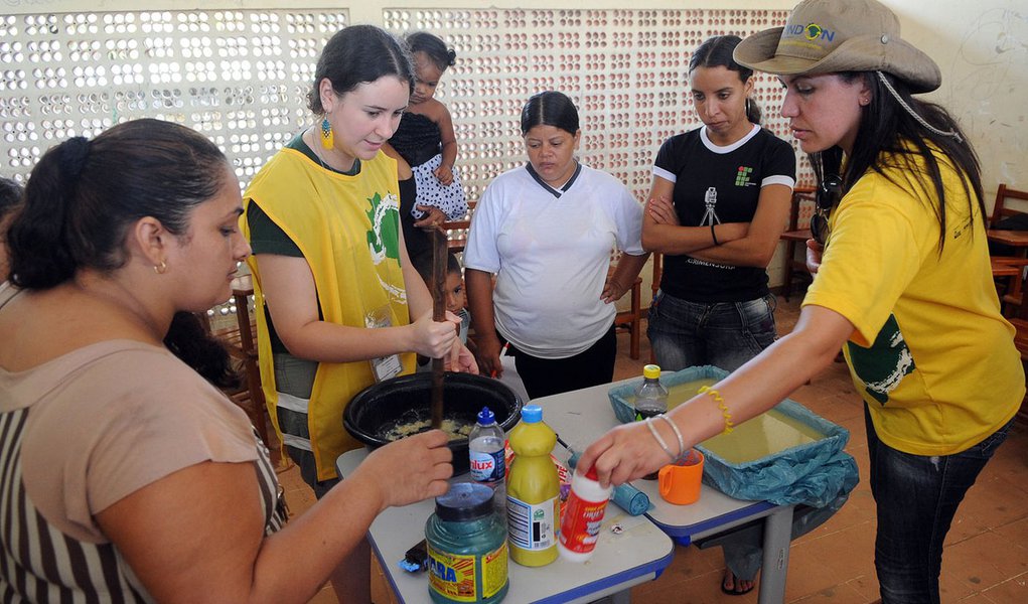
| distance from camera to the black cooking pot at pixel (419, 402) (meters) | 1.98 |
| real length of the black cooking pot at pixel (419, 402) (meters) | 0.39 |
| the yellow plastic bottle at pixel (534, 491) est. width (meters) | 0.09 |
| the yellow plastic bottle at pixel (534, 491) maximum length (meters) | 0.27 |
